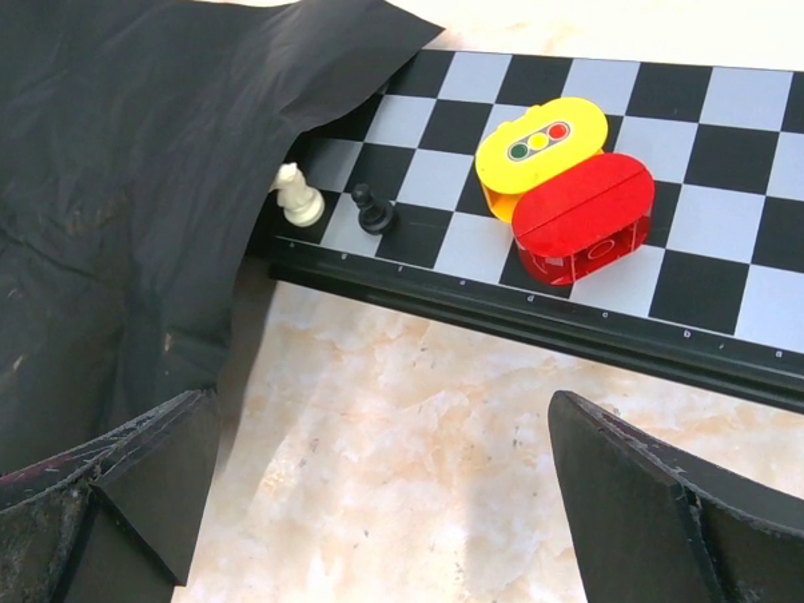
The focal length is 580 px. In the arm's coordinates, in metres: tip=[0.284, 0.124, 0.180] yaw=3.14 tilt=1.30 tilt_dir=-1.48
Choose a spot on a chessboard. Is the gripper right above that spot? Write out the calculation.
Chessboard: at (737, 309)
Spot straight below the gripper: (489, 491)
Error right in the picture ~ 0.121 m
Error up in the picture ~ 0.066 m
Picture right, in the arm's axes = (cos(yaw), sin(yaw)) = (cos(3.14), sin(3.14)) = (-1.000, 0.002)
Picture up, in the arm's axes = (-sin(yaw), cos(yaw)) = (-0.002, -1.000)
Move = error right * picture right + error up * picture up = 0.121 * (-1.000, 0.002) + 0.066 * (-0.002, -1.000) = (-0.121, -0.066) m
New position = tip + move = (0.284, 0.124) + (-0.121, -0.066) = (0.163, 0.058) m
Distance to move = sqrt((-0.121)**2 + (-0.066)**2) = 0.138 m
Lined up (within 0.02 m)? 0.138 >= 0.02, so no
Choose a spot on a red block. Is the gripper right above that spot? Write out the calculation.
Red block: at (580, 219)
Spot straight below the gripper: (489, 491)
Error right in the picture ~ 0.060 m
Error up in the picture ~ 0.103 m
Picture right, in the arm's axes = (cos(yaw), sin(yaw)) = (cos(3.14), sin(3.14)) = (-1.000, 0.002)
Picture up, in the arm's axes = (-sin(yaw), cos(yaw)) = (-0.002, -1.000)
Move = error right * picture right + error up * picture up = 0.060 * (-1.000, 0.002) + 0.103 * (-0.002, -1.000) = (-0.060, -0.103) m
New position = tip + move = (0.284, 0.124) + (-0.060, -0.103) = (0.224, 0.021) m
Distance to move = sqrt((-0.060)**2 + (-0.103)**2) = 0.119 m
Lined up (within 0.02 m)? 0.119 >= 0.02, so no
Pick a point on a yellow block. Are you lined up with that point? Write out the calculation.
Yellow block: at (537, 145)
Spot straight below the gripper: (489, 491)
Error right in the picture ~ 0.046 m
Error up in the picture ~ 0.146 m
Picture right, in the arm's axes = (cos(yaw), sin(yaw)) = (cos(3.14), sin(3.14)) = (-1.000, 0.002)
Picture up, in the arm's axes = (-sin(yaw), cos(yaw)) = (-0.002, -1.000)
Move = error right * picture right + error up * picture up = 0.046 * (-1.000, 0.002) + 0.146 * (-0.002, -1.000) = (-0.046, -0.146) m
New position = tip + move = (0.284, 0.124) + (-0.046, -0.146) = (0.238, -0.022) m
Distance to move = sqrt((-0.046)**2 + (-0.146)**2) = 0.153 m
Lined up (within 0.02 m)? 0.153 >= 0.02, so no
